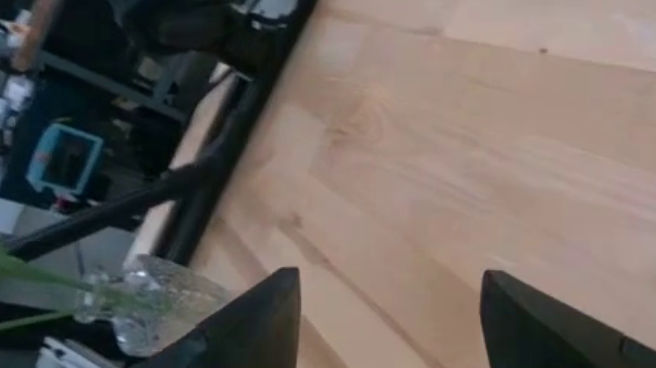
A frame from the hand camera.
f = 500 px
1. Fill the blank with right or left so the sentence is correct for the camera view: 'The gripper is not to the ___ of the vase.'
left
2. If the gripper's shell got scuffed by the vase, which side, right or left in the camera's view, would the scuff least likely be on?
right
